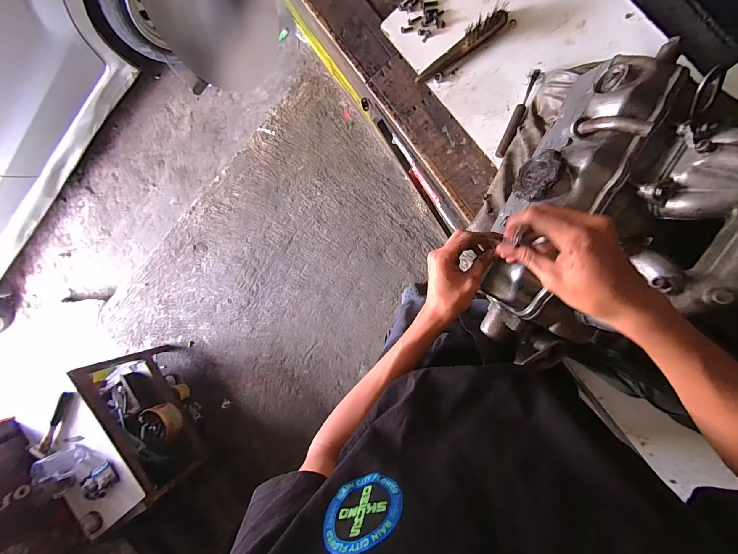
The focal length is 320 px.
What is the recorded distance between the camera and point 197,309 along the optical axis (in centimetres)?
157.8

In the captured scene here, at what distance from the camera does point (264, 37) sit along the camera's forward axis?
1.543 m

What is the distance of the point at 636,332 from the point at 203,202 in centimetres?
168.6

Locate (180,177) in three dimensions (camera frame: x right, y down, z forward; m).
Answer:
(-0.993, -0.524, 1.663)

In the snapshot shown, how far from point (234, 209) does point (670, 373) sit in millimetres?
1583

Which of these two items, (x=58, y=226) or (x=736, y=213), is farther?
(x=58, y=226)

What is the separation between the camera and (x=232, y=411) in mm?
1530

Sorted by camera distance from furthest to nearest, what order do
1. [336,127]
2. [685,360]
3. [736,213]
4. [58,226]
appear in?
[58,226] > [336,127] > [736,213] > [685,360]

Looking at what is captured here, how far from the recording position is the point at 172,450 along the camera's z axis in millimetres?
1392

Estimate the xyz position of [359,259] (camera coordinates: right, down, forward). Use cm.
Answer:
(-4.3, -7.6, 140.3)

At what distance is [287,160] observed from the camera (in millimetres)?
1448

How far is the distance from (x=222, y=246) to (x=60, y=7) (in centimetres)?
100.4

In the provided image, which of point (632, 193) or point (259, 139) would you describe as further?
point (259, 139)

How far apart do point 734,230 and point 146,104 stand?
86.79 inches

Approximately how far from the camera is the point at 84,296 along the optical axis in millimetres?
1847

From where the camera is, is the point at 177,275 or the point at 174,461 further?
the point at 177,275

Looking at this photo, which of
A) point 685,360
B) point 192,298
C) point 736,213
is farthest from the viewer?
point 192,298

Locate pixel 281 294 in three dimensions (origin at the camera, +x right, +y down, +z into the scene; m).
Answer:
(-0.413, 0.083, 1.495)

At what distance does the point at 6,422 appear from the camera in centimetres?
118.2

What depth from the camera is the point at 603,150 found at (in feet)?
1.154

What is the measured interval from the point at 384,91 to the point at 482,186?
0.305 meters

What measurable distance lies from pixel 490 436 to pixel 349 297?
1.141 m

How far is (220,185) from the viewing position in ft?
4.966
